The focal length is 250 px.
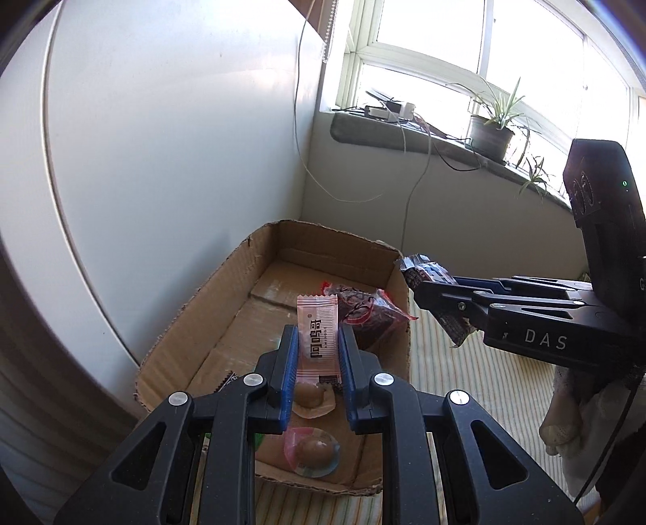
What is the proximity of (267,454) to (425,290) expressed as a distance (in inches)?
6.42

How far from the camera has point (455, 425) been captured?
0.175ft

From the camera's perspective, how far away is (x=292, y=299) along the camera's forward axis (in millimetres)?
276

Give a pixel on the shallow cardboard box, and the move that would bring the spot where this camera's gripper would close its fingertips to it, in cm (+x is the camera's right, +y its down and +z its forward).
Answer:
[193, 319], offset (-10.1, 0.7, 5.1)

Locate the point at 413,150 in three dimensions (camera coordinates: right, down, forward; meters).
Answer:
(0.244, -0.300, 0.553)

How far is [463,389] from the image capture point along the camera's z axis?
0.687 ft

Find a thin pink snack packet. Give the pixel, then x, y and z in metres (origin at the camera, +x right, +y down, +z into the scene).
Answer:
[317,323], at (0.000, 0.028, 0.123)

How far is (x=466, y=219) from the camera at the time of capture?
0.613 meters

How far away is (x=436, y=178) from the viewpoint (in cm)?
57.5

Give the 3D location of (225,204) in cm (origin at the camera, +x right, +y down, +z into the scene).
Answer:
(-10.8, -7.5, 27.3)

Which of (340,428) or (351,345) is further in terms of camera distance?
(340,428)

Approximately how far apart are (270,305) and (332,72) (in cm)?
68.0

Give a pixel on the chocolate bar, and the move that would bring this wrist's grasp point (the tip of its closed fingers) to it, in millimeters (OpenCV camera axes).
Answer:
[424, 272], offset (74, -32, 30)

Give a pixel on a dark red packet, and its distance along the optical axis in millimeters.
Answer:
(363, 311), 202 millimeters

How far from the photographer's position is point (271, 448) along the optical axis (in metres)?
0.148

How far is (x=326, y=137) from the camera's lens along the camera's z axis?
0.586m

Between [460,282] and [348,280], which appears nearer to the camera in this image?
[460,282]

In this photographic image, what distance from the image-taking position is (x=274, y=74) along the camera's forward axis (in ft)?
0.893

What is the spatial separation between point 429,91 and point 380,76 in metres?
0.281

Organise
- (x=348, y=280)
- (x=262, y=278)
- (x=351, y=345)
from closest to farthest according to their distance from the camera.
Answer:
(x=351, y=345), (x=262, y=278), (x=348, y=280)

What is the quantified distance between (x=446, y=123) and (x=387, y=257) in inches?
50.58
